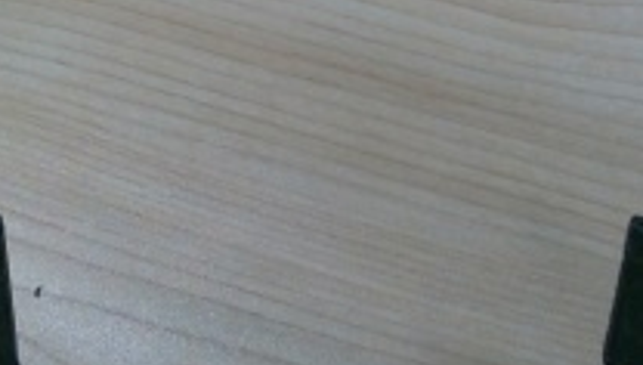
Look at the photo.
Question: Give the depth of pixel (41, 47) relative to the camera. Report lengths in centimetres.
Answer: 15.2

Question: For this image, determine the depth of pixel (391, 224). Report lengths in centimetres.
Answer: 13.5

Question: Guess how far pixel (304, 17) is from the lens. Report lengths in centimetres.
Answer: 16.2

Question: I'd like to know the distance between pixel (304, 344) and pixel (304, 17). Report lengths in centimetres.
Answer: 8.0

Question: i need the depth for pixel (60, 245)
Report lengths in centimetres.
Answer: 12.7

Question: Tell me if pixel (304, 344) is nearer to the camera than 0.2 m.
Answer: Yes.

